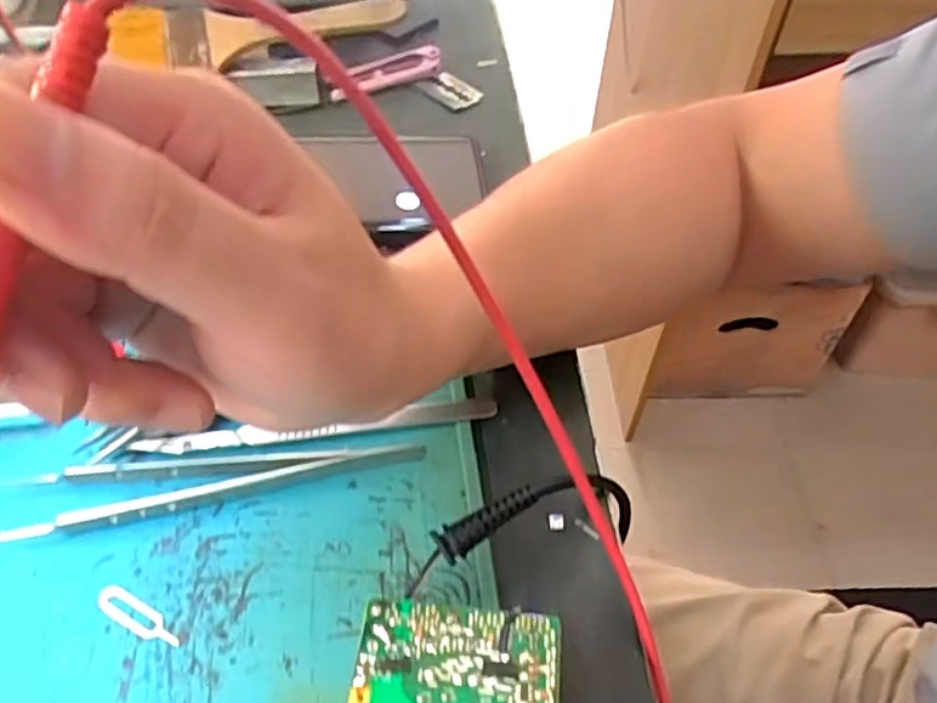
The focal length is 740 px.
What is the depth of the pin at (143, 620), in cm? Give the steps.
Edges: (100, 592), (179, 645)
Real span ≈ 3.1 cm
Span in pixels = √((179 − 100)² + (645 − 592)²) = 95 px
Distance = focal length × real span / span in pixels = 740 × 3.1 / 95 = 24.1 cm
